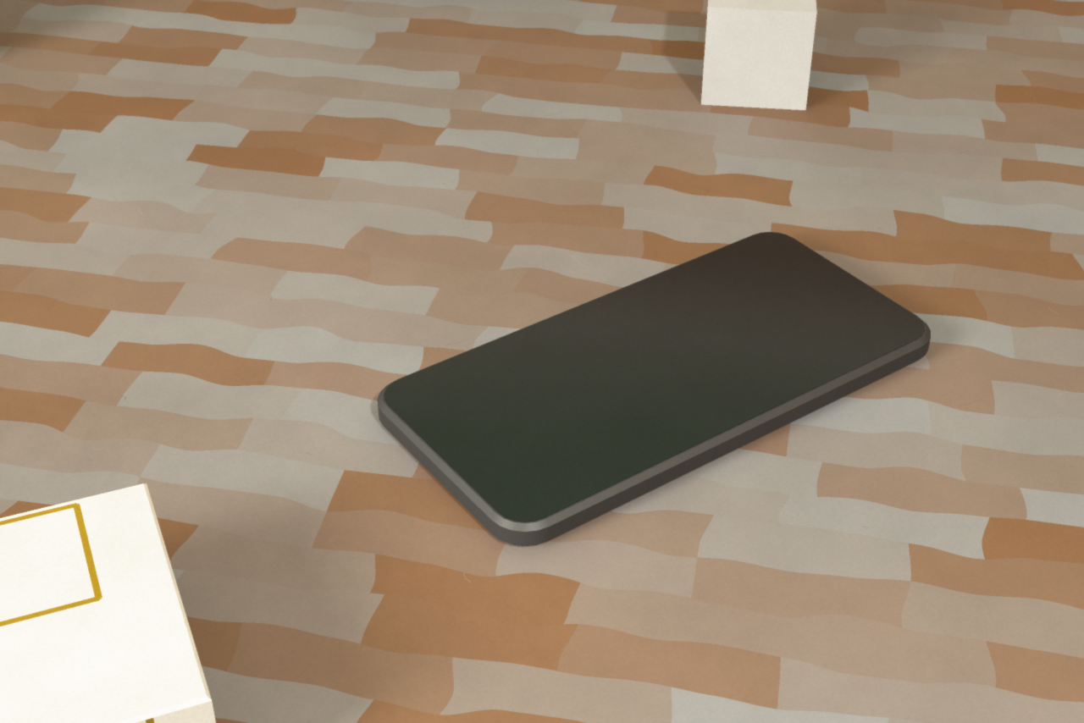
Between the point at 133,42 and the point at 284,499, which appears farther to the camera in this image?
the point at 133,42

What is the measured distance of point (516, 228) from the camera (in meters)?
0.534

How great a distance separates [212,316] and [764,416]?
0.581 ft

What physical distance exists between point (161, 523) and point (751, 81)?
0.987 ft

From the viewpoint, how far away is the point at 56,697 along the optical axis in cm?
32.7

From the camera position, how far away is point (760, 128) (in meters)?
0.592

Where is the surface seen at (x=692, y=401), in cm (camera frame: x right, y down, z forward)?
(4.3, 1.1, 44.2)

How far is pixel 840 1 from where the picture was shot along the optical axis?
0.688 m

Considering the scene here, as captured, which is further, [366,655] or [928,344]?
[928,344]

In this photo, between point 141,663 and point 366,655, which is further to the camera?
point 366,655

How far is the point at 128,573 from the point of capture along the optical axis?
0.357m

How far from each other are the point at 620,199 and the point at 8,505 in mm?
236

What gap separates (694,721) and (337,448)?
0.135 metres

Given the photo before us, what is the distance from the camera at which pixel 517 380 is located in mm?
450

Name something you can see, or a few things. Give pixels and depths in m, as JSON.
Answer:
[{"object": "phone", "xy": [646, 383], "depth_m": 0.449}]

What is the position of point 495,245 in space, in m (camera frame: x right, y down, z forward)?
(-0.016, -0.039, 0.524)

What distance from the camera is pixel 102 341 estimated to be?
480 mm

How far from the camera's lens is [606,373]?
0.453 m
